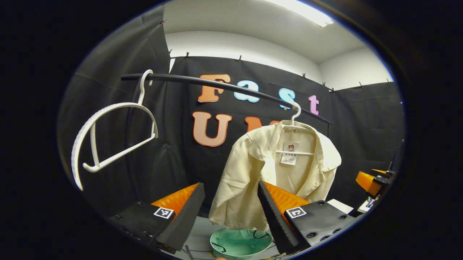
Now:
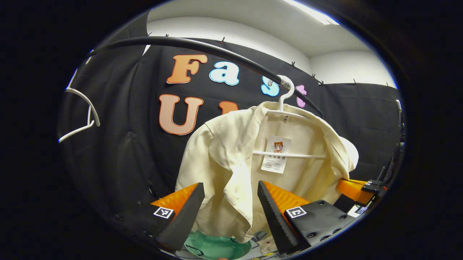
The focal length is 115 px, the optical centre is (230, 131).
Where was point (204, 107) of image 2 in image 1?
[232, 122]
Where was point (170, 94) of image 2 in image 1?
[202, 111]
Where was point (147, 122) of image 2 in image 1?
[181, 135]
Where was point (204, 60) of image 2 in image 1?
[228, 79]
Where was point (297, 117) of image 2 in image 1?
[302, 129]
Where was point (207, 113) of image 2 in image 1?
[235, 127]
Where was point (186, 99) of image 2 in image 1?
[217, 116]
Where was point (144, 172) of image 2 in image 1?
[176, 179]
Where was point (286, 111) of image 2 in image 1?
[296, 126]
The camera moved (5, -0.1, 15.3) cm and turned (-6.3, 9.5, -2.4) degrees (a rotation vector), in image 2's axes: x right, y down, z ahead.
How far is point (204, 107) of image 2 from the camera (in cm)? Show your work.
Match in image 1: (232, 122)
Lens distortion: small
Without the rotation = (232, 122) rotated by (6.3, -9.5, 2.4) degrees = (213, 109)
Shift in x = 213 - 204 = 9 px, too small to triangulate
Depth ≈ 76.1 cm
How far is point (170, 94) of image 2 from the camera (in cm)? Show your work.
Match in image 1: (202, 111)
Lens distortion: too large to triangulate
Depth ≈ 69.9 cm
